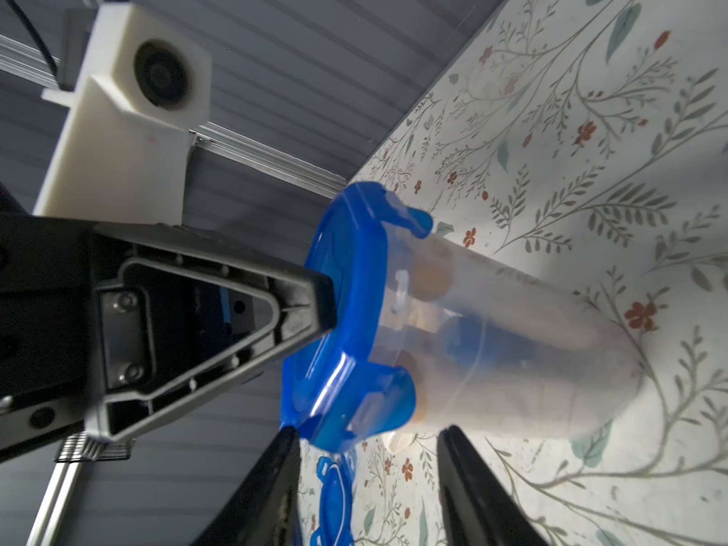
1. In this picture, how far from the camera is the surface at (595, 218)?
around 17.3 centimeters
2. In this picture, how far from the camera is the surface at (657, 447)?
around 12.6 centimeters
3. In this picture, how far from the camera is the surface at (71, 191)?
around 11.4 centimeters
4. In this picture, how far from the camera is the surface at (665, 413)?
around 12.6 centimeters
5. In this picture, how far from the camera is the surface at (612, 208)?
around 16.6 centimeters
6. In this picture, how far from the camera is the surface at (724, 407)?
around 11.2 centimeters
